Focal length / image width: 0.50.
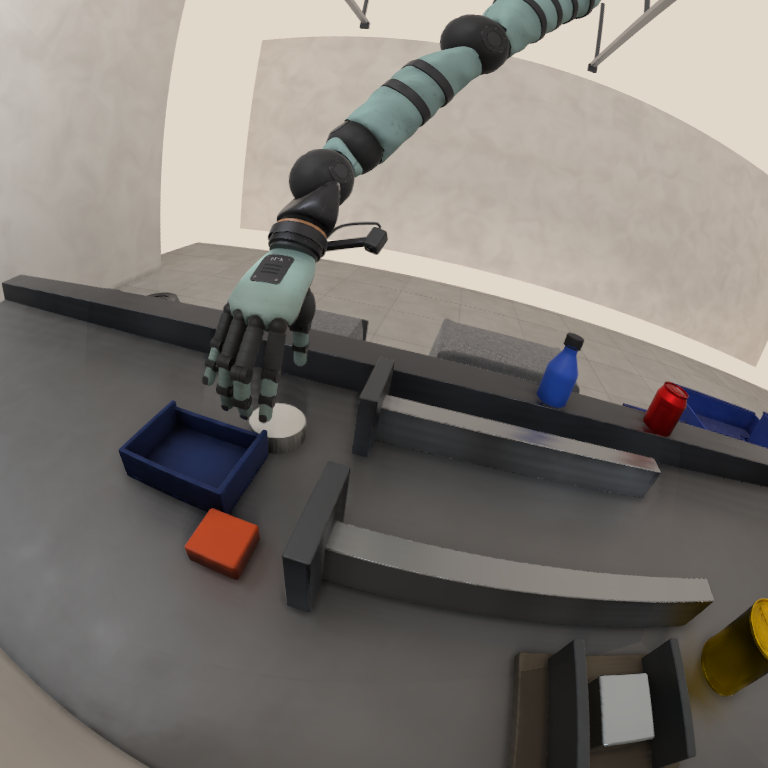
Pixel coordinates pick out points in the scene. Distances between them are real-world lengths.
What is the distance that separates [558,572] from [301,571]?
205 mm

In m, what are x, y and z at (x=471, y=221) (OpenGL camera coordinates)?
(1.253, 2.326, -5.017)

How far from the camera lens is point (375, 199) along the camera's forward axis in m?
5.13

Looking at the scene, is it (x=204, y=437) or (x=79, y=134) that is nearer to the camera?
(x=204, y=437)

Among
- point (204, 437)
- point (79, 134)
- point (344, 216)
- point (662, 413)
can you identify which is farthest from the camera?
point (344, 216)

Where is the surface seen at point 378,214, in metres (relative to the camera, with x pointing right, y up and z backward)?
(-0.081, 2.499, -5.236)

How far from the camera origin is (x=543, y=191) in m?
4.57

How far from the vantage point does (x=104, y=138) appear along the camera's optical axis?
207.3 cm

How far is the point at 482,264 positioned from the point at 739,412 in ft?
13.42

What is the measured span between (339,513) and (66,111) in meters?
3.40

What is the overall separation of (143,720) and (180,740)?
30 mm

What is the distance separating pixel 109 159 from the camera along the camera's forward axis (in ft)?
7.32

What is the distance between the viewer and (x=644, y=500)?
0.42 m

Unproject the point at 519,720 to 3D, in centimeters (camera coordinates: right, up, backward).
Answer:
(9.7, -24.1, -18.5)

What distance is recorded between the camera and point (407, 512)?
0.37 metres

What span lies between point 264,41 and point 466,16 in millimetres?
6436

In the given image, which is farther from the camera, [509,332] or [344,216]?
[344,216]

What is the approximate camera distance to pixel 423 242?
17.438 ft

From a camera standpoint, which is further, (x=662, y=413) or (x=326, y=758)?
(x=662, y=413)

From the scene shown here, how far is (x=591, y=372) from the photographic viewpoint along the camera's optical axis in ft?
9.19

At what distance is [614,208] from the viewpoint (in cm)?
440.2

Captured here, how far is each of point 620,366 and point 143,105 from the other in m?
5.01

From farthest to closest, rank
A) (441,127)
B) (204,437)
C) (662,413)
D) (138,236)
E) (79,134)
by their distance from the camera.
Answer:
(441,127), (138,236), (79,134), (662,413), (204,437)
